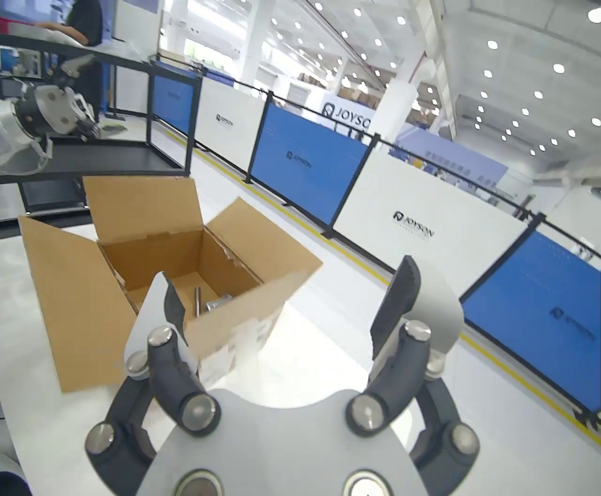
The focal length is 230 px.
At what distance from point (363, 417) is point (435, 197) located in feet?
7.547

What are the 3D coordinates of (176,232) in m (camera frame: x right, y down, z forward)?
(-0.266, -0.038, 0.520)

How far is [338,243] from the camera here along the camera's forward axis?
8.261 ft

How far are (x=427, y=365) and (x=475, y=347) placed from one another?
2.523 meters

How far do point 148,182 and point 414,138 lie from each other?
14.414 feet

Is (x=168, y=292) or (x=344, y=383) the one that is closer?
(x=168, y=292)

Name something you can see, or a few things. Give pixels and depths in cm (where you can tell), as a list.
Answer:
- rod (198,300): 55.6 cm
- cylinder (217,302)
- box (71,291): 29.0 cm

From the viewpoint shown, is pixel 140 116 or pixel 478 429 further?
pixel 140 116

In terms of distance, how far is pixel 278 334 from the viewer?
0.581 metres

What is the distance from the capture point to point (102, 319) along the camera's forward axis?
0.957 feet

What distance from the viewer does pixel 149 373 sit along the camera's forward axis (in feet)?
0.249

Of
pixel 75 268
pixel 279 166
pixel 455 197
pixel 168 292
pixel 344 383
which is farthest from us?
pixel 279 166

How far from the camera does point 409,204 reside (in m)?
2.064

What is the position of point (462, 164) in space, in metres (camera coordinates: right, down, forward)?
(2.691, -1.356, 3.463)

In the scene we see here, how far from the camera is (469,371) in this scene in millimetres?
1636

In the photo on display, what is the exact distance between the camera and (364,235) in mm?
2347

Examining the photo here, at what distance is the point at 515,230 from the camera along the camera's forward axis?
5.479ft

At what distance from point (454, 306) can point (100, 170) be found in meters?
0.967
